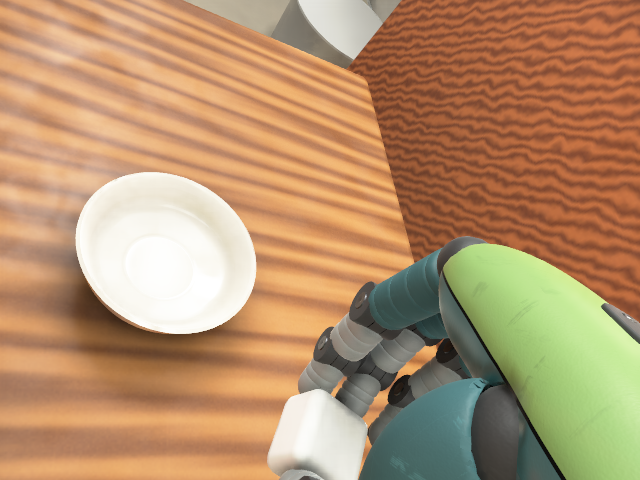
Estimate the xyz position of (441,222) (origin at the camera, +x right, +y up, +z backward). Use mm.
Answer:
(183, 26, -762)

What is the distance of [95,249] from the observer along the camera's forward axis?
301mm

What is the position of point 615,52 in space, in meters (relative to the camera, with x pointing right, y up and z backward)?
(0.337, 0.214, -0.577)

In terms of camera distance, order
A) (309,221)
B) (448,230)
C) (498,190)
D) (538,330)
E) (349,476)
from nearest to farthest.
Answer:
1. (538,330)
2. (349,476)
3. (309,221)
4. (498,190)
5. (448,230)

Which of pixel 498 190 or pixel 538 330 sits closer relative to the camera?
pixel 538 330

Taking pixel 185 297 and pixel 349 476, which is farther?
pixel 185 297

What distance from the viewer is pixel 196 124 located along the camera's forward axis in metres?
0.415

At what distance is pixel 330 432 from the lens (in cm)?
17.8

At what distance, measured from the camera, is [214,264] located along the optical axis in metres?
0.344

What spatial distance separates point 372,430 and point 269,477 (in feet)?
0.458

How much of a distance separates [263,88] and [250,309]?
0.767 ft

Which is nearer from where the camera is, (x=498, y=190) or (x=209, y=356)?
(x=209, y=356)

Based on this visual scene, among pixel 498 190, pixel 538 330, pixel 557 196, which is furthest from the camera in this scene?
pixel 498 190

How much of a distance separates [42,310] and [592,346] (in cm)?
28.0

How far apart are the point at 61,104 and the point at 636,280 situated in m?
0.548

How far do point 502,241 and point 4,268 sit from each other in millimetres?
565

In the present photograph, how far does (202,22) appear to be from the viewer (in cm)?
48.5

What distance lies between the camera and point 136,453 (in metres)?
0.272

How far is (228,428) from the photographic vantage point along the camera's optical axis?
306 millimetres

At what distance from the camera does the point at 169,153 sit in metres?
0.385

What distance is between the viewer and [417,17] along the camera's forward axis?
89.3 centimetres

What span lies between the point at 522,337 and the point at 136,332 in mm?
258

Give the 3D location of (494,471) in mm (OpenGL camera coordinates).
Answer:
(30, -40, -87)
